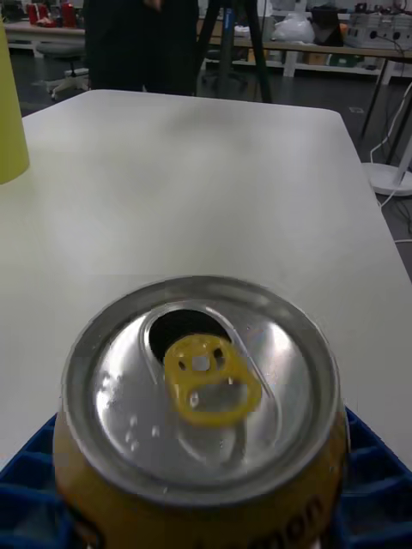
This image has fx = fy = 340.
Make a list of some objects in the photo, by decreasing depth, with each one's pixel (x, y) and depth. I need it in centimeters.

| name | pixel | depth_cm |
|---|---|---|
| office chair | [69, 53] | 355.7 |
| white round stand base | [381, 177] | 227.4 |
| white plastic bag | [295, 27] | 221.6 |
| red container | [68, 10] | 215.7 |
| black tripod | [227, 42] | 115.8 |

